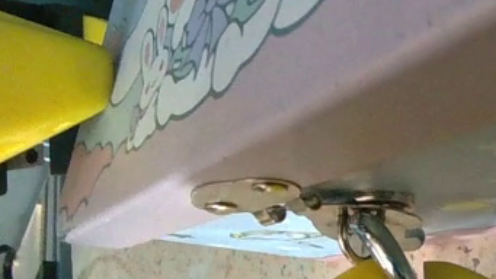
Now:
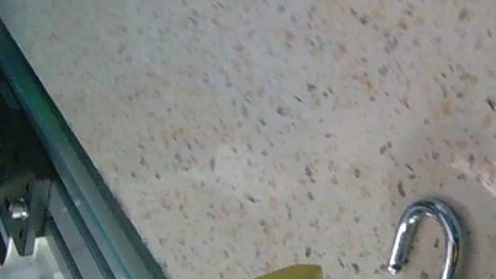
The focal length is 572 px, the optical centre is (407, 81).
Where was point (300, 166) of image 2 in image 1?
out of view
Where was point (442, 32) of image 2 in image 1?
out of view
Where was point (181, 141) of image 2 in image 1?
out of view
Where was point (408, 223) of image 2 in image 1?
out of view
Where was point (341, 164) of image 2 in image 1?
out of view
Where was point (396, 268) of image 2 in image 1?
out of view
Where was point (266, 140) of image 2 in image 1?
out of view
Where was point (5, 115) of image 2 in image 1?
out of view
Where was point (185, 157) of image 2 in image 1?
out of view
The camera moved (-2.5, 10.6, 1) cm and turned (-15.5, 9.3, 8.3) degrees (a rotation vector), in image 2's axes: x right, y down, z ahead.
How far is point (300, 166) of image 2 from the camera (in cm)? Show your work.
In image 1: out of view, so can't triangulate
Depth by eye ~ 17.8 cm
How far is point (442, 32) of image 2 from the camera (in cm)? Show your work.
In image 1: out of view, so can't triangulate
Depth by eye ~ 14.0 cm
